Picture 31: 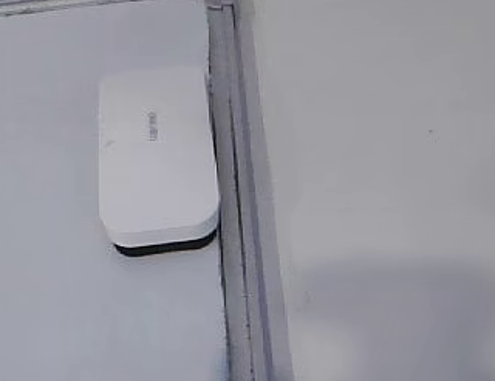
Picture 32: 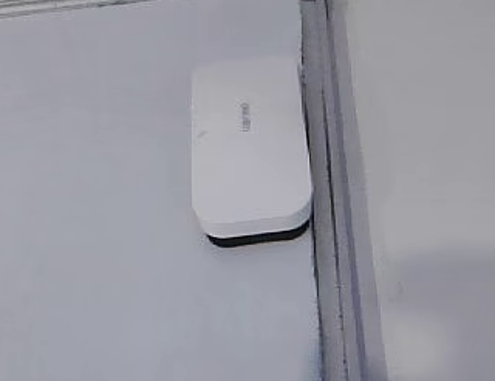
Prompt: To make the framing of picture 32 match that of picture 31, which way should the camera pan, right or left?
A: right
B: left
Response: A

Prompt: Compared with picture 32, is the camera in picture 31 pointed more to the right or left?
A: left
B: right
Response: B

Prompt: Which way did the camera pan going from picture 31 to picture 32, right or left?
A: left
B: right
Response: A

